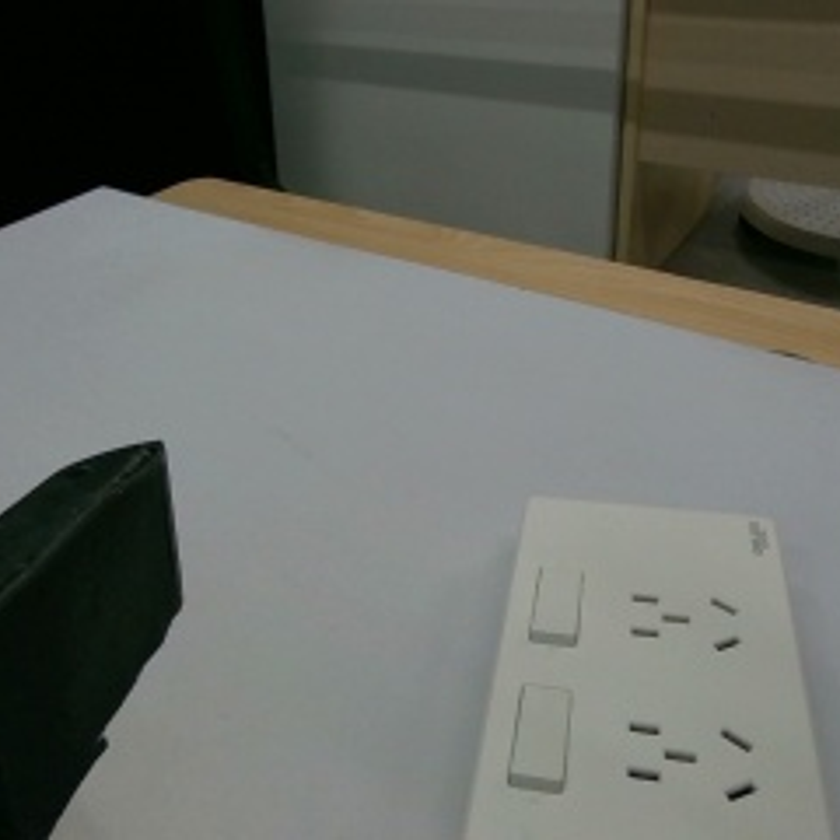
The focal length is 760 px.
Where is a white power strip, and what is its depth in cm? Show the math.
Location: (649, 743)
Edges: (498, 670), (799, 670)
Size in pixels = 799 - 498 = 301 px
Actual size ≈ 8.3 cm
Depth = focal length × actual size / size in pixels = 760 × 8.3 / 301 = 21.0 cm
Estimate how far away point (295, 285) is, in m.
0.470
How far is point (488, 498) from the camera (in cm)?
30.7
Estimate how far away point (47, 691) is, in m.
0.067
